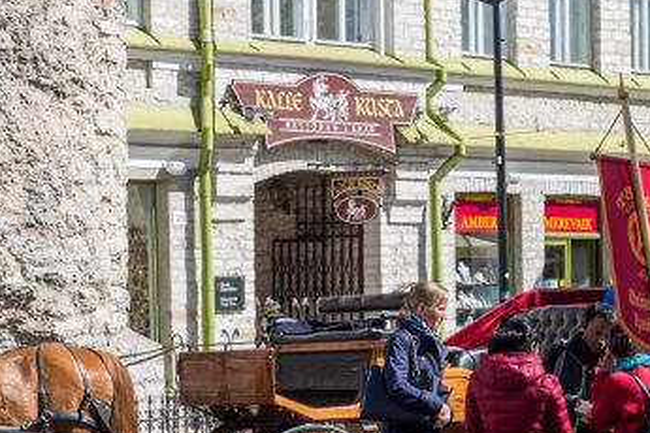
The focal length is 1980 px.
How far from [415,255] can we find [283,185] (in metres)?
1.91

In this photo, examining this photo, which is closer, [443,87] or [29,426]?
[29,426]

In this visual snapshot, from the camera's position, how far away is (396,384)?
34.6ft

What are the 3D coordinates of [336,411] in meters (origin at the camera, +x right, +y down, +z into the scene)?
(0.08, 1.30, 13.18)

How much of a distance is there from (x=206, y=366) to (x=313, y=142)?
10163mm

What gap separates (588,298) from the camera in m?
15.0

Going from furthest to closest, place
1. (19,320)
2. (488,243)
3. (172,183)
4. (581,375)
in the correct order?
(488,243) → (172,183) → (19,320) → (581,375)

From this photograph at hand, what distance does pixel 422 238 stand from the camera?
24.6 m

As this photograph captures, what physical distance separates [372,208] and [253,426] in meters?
10.5

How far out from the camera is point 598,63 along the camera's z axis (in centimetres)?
2760

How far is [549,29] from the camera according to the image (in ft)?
88.1

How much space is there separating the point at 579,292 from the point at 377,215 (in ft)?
30.1

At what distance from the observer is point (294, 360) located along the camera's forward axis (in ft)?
43.7

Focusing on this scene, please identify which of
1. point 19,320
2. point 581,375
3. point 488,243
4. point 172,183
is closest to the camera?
point 581,375

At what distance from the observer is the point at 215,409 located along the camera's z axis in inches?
529

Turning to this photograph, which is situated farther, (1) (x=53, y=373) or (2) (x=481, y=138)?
(2) (x=481, y=138)

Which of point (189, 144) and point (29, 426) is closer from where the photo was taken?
point (29, 426)

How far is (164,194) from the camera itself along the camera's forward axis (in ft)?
71.1

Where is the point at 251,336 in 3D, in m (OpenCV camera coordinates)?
(-0.84, 1.37, 22.57)

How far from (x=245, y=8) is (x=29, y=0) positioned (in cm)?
791

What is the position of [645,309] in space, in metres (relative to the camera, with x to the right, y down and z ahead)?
(1.49, 0.44, 9.32)

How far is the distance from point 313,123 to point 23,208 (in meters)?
8.74

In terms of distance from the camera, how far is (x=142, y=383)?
16449mm
